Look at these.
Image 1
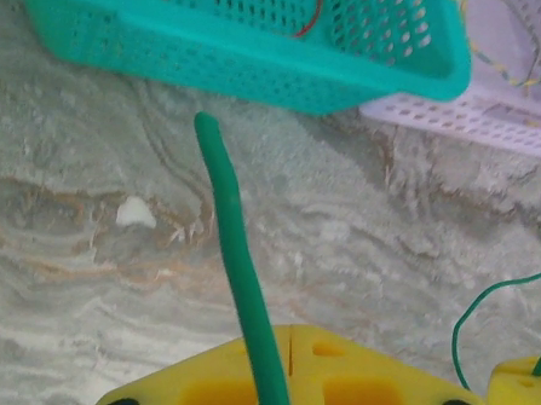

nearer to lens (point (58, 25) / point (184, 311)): point (58, 25)
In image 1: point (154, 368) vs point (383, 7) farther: point (383, 7)
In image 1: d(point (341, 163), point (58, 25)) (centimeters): 20.3
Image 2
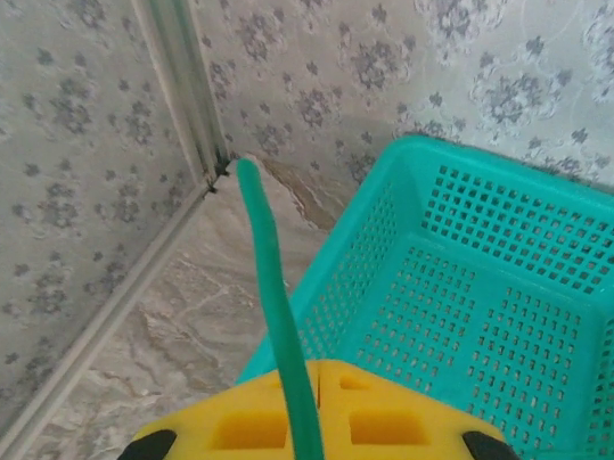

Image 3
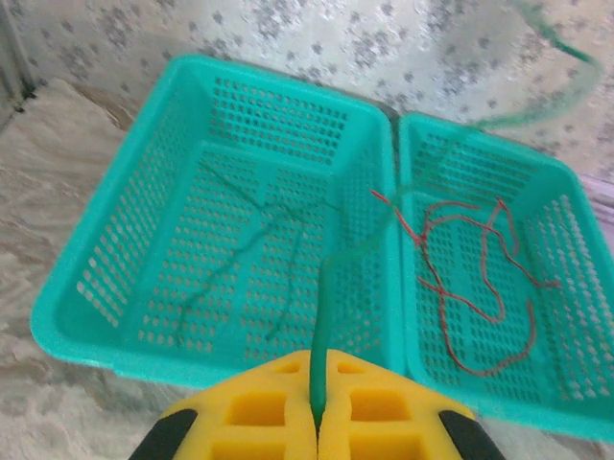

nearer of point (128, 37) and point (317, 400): point (317, 400)
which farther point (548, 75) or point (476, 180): point (476, 180)
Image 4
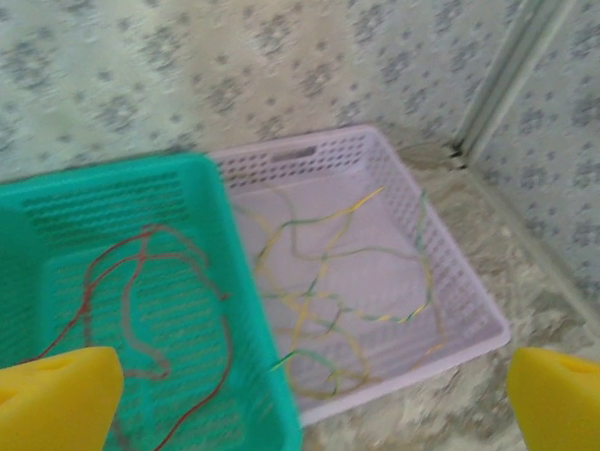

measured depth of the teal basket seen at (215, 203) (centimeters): 43.5
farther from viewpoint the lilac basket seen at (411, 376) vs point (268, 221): point (268, 221)
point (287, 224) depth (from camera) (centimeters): 53.9
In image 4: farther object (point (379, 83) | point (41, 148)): point (379, 83)
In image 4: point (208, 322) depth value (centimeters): 44.9
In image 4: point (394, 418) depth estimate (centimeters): 41.0
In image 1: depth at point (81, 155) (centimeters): 26.2
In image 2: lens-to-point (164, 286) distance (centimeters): 44.7
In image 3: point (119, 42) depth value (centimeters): 45.1
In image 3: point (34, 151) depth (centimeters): 42.7
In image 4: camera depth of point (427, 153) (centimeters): 65.9
